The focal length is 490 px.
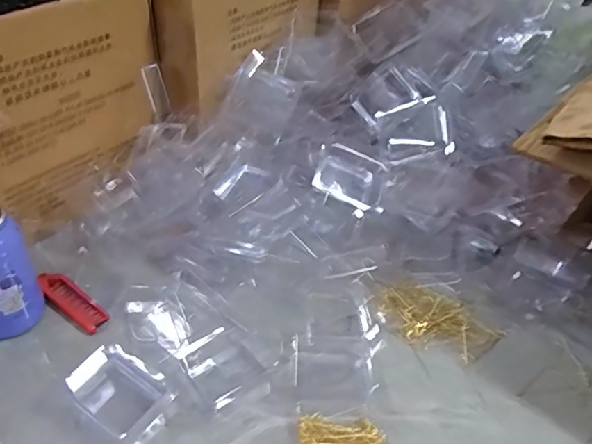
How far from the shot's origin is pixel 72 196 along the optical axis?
2.062 feet

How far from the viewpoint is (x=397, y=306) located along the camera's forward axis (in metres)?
0.560

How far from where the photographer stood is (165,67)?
25.88 inches

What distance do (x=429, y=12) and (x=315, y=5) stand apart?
17.9cm

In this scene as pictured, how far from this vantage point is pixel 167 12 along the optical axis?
61.1 cm

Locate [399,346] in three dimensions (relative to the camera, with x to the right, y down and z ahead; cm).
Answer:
(10.2, 12.7, 52.4)

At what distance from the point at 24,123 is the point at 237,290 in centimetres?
31.2

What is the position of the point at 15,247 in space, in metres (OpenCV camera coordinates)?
(-0.281, 0.025, 0.461)

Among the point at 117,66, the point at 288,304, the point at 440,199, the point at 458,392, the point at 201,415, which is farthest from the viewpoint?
the point at 440,199

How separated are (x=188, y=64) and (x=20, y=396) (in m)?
0.438

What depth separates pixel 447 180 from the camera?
698 mm

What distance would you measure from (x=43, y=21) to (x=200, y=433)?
0.459m

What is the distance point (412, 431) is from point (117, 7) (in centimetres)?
56.2

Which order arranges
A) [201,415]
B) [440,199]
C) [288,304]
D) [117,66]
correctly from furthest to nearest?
[440,199] → [117,66] → [288,304] → [201,415]

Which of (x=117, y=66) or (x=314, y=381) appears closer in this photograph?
(x=314, y=381)

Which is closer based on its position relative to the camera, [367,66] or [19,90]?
[19,90]

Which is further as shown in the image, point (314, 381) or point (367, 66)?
point (367, 66)

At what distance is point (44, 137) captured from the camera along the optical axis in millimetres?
564

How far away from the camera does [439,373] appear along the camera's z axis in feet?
1.659

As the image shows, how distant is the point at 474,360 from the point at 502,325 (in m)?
0.062

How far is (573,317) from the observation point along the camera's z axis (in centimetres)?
57.0

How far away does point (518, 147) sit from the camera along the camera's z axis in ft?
1.648

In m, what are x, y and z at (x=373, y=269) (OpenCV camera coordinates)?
(0.088, 0.057, 0.600)
